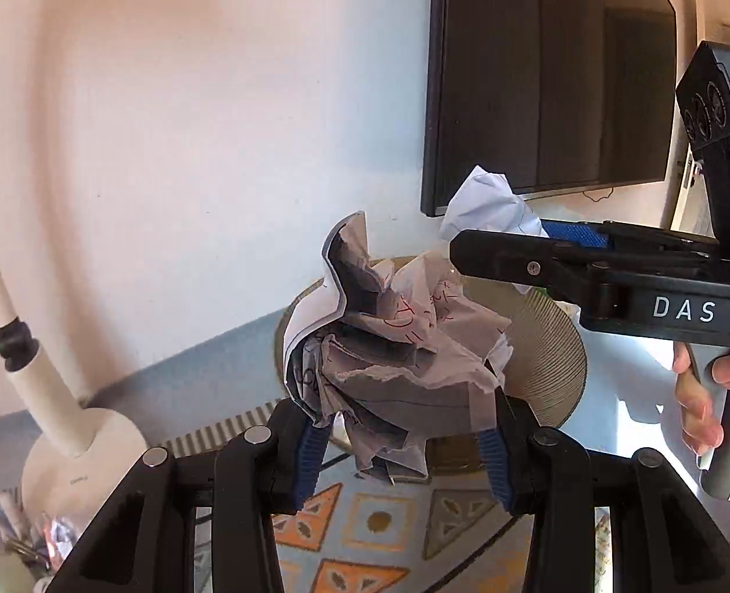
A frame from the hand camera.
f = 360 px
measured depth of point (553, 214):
541 mm
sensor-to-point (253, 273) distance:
356 mm
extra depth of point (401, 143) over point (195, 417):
93 mm
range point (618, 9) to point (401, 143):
434 mm
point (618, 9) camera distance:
307 mm
